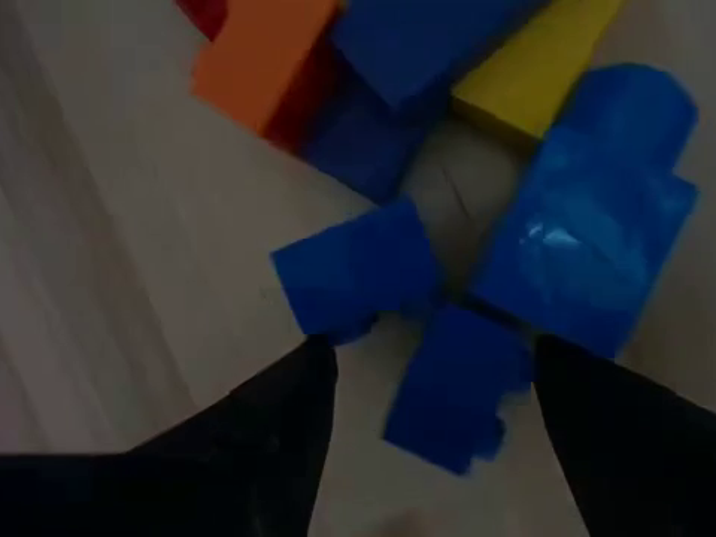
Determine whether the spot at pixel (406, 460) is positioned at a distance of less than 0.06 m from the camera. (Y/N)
N

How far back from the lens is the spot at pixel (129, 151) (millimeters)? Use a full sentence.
The spot at pixel (129, 151) lies at roughly 145 mm from the camera.

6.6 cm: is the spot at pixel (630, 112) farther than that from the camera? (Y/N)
Y

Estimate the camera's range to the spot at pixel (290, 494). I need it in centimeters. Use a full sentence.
The estimated depth of the spot at pixel (290, 494) from the camera is 7.2 cm.

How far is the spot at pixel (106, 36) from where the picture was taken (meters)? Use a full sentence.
From the lens, the spot at pixel (106, 36) is about 0.145 m away.

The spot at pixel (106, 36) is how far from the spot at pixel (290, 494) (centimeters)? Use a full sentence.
The distance from the spot at pixel (290, 494) to the spot at pixel (106, 36) is 13.8 cm.

